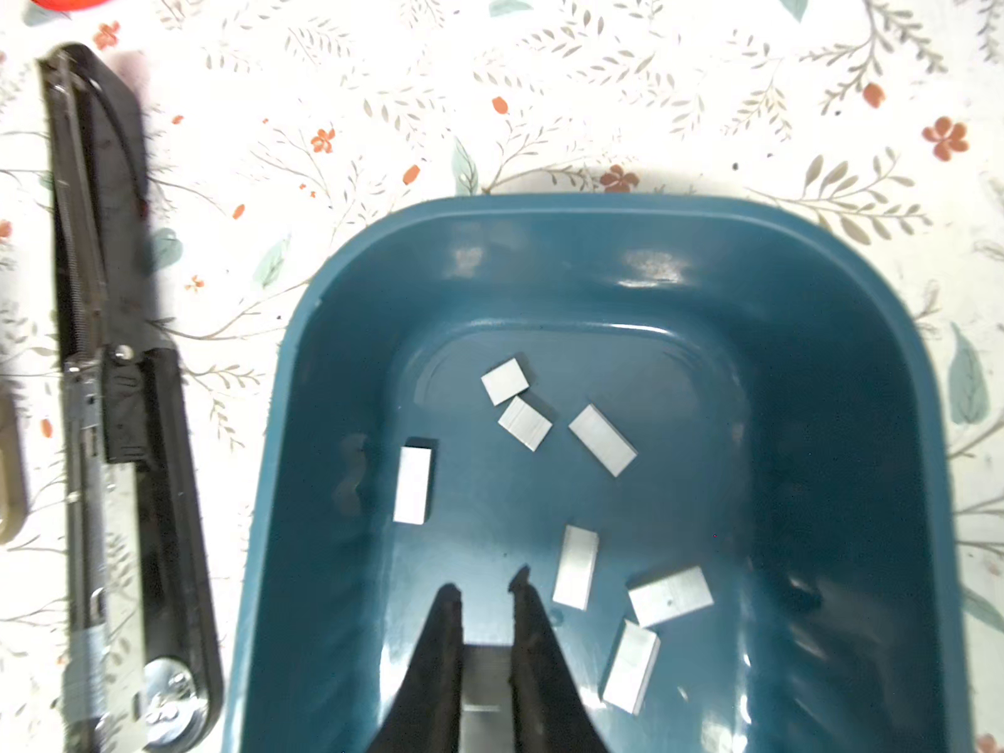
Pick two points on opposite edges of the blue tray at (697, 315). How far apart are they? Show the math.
Physical span: about 16.3 cm
Edges: (261, 474), (946, 474)
Apparent span = 946 - 261 = 685 px
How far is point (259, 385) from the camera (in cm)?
18.7
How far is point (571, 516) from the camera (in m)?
0.162
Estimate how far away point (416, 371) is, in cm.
17.6
